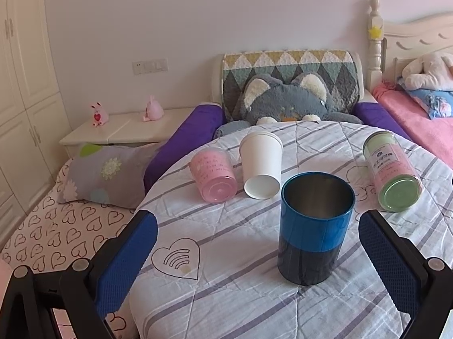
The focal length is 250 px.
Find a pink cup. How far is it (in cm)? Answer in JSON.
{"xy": [213, 174], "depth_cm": 34.0}
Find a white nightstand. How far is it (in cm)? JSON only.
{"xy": [121, 129], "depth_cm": 128.5}
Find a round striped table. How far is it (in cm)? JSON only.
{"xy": [245, 318], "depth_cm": 19.4}
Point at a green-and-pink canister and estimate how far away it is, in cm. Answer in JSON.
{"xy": [392, 178], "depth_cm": 28.2}
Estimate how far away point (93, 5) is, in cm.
117.9
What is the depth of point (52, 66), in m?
1.379
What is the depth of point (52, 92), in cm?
140.7
